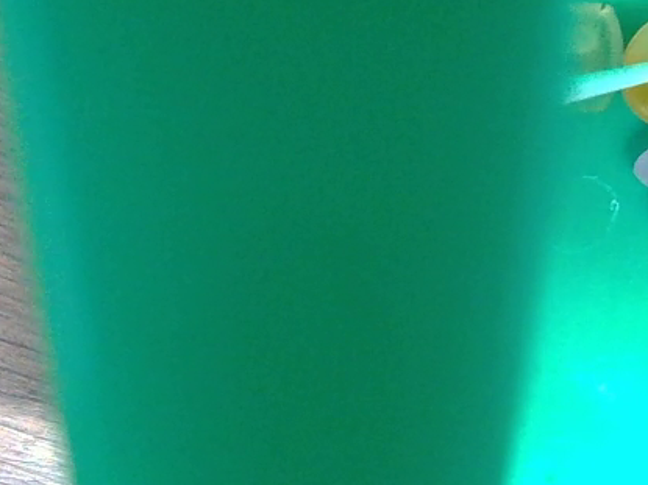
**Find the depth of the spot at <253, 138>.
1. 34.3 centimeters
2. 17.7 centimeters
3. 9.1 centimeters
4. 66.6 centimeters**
3.

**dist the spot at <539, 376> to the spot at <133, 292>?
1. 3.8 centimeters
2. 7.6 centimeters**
2.

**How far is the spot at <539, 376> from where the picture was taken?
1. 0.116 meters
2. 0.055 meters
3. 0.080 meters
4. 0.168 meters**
1.

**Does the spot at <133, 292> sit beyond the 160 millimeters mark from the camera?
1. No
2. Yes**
1.

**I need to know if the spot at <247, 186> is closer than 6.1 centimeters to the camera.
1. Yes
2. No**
2.

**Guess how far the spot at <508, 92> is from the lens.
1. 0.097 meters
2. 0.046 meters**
1.

